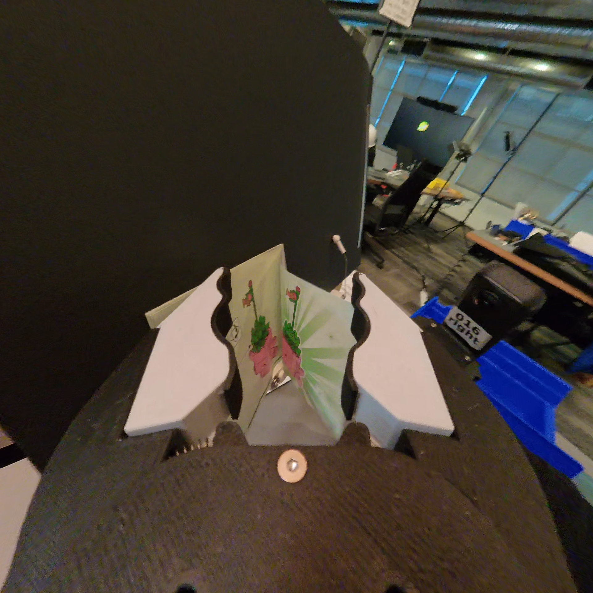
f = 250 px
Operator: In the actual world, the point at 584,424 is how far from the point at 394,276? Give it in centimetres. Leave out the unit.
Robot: 167.9
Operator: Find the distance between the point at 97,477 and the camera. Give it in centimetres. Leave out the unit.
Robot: 5.2
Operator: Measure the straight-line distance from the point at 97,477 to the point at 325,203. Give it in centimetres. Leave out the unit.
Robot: 28.4
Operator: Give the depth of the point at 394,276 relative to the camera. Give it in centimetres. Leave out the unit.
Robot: 261.3
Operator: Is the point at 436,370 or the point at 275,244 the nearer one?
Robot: point at 436,370
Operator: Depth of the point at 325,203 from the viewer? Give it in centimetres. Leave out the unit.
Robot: 28.5
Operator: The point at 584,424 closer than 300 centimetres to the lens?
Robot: yes
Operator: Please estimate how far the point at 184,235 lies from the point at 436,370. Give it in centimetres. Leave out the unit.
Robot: 13.0
